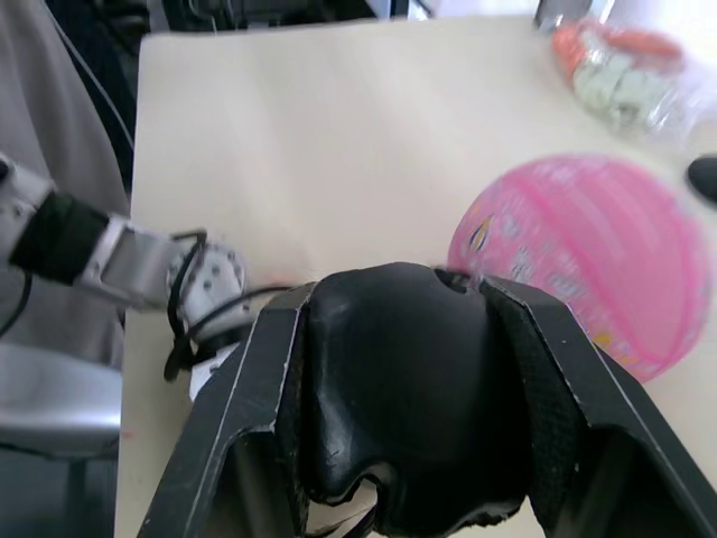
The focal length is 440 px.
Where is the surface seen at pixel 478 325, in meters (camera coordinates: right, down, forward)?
(0.022, 0.012, 0.079)

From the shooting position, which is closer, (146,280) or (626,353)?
(626,353)

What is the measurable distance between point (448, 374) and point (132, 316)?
15.58 inches

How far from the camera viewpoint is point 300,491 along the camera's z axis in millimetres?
65

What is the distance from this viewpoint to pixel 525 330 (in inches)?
2.78

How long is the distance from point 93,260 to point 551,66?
71.0cm

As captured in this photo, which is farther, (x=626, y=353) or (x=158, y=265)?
(x=158, y=265)

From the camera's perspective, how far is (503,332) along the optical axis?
8.0 centimetres

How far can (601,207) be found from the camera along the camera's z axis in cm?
26.6

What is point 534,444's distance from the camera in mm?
68

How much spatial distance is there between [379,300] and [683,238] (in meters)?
0.263

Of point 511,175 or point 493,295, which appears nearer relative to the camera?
point 493,295

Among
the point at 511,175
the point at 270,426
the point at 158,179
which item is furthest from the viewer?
the point at 158,179

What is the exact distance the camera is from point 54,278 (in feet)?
0.982

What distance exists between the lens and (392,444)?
64 millimetres

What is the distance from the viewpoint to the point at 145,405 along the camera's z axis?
13.58 inches

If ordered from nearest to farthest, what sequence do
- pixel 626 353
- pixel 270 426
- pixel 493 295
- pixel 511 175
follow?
pixel 270 426 < pixel 493 295 < pixel 626 353 < pixel 511 175

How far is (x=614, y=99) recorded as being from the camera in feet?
1.877

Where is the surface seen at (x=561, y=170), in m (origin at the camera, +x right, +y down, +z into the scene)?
(0.137, -0.061, 0.293)

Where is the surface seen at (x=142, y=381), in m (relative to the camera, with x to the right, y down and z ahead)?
(-0.179, 0.099, 0.357)

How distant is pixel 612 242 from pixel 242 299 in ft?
0.805

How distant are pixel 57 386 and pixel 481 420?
1.744ft

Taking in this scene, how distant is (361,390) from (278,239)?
0.402 metres
